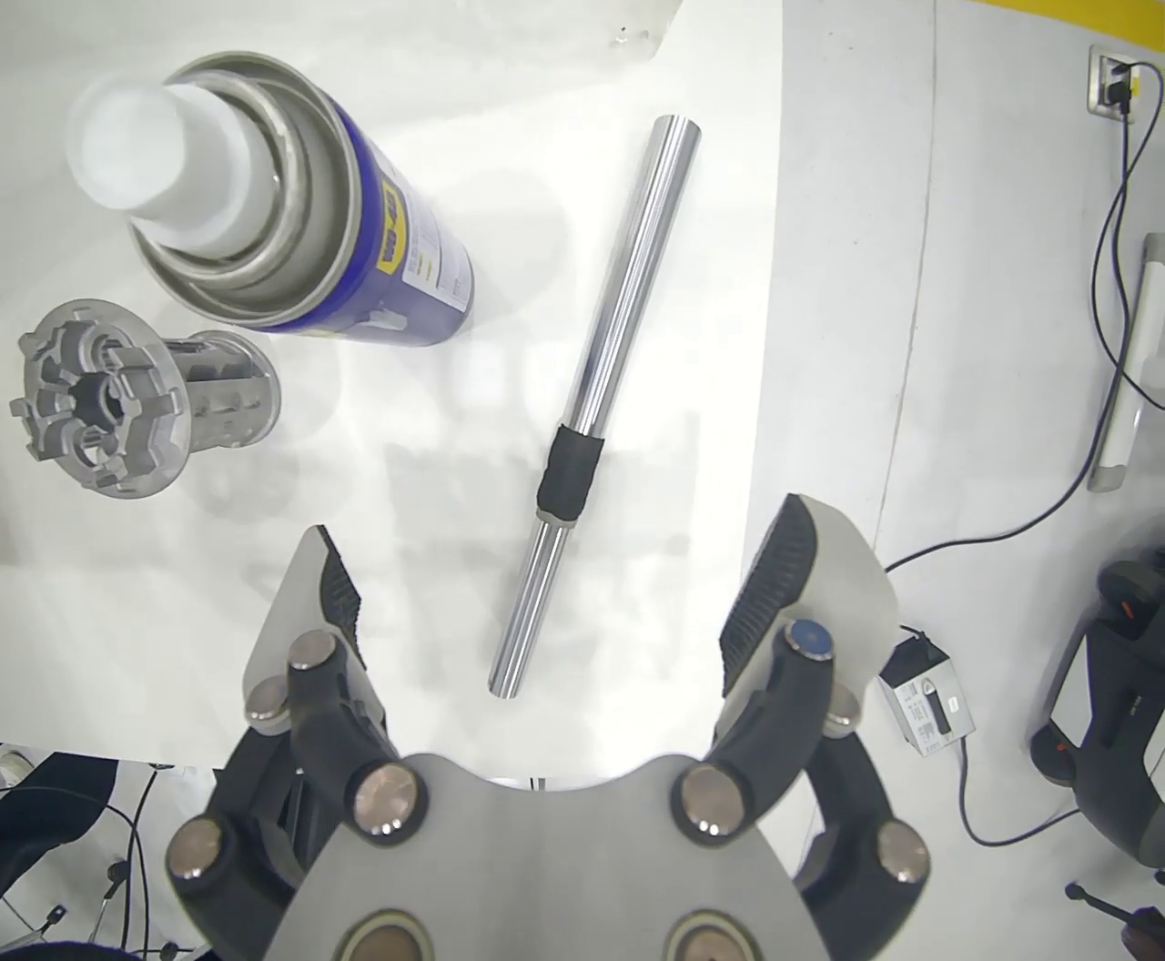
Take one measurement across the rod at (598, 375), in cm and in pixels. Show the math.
Physical size ≈ 23.7 cm
Endpoints: (498, 697), (680, 117)
Size in the image = √((680 − 498)² + (697 − 117)²) = 608 px
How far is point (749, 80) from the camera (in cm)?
14.0
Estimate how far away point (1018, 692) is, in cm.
89.5
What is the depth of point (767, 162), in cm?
14.8
